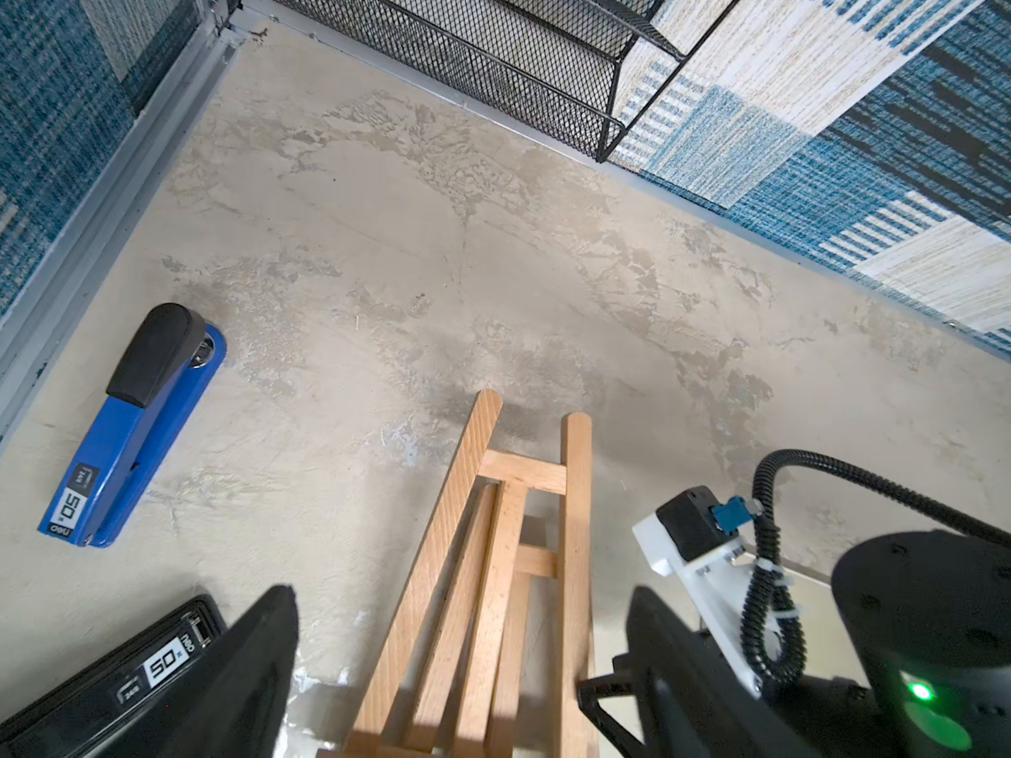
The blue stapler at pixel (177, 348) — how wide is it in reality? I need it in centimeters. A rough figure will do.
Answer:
Best guess: 5 cm.
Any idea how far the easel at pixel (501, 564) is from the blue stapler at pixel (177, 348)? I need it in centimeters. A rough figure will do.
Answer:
Close to 25 cm.
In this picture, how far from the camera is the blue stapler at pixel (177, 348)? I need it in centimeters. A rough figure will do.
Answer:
Its depth is about 27 cm.
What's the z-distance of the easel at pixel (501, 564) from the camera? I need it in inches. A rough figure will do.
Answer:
The easel at pixel (501, 564) sits about 12 in away.
